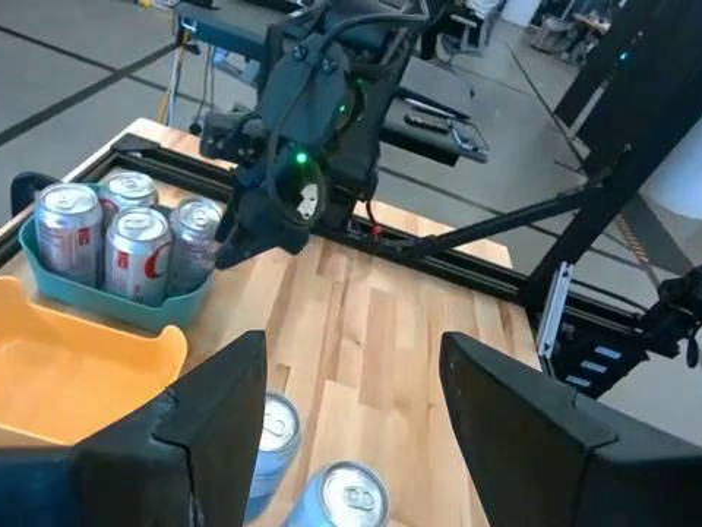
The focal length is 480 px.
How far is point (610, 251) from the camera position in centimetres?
328.3

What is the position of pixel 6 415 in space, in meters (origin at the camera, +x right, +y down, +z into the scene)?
(-0.314, 0.138, 0.403)

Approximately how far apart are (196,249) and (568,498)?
19.86 inches

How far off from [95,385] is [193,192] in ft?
1.282

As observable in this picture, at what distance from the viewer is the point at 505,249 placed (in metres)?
0.960

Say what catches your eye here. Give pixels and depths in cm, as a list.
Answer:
- orange tray [15,365]: 43.8 cm

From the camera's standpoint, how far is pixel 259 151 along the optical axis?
417 millimetres

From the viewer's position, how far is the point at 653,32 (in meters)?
3.812

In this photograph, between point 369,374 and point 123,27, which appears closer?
point 369,374

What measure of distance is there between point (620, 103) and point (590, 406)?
453.4 cm

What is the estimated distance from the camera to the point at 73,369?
45.8 cm

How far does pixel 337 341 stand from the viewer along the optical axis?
2.042 ft

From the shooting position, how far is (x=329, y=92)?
13.94 inches

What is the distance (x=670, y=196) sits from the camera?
4.184m

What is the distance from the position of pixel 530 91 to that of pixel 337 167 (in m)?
5.299

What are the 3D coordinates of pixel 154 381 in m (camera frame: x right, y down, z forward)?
(-0.205, 0.123, 0.476)

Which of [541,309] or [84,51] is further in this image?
[84,51]

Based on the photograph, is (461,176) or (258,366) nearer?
(258,366)
